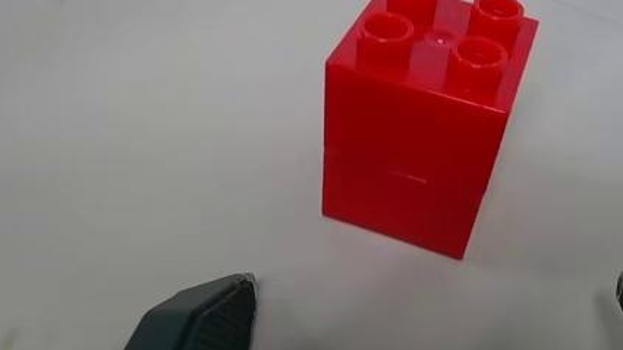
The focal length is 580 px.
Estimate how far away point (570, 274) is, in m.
0.115
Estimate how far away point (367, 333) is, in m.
0.103
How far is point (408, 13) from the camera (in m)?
0.097
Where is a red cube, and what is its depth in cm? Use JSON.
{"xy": [425, 110], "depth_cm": 9.1}
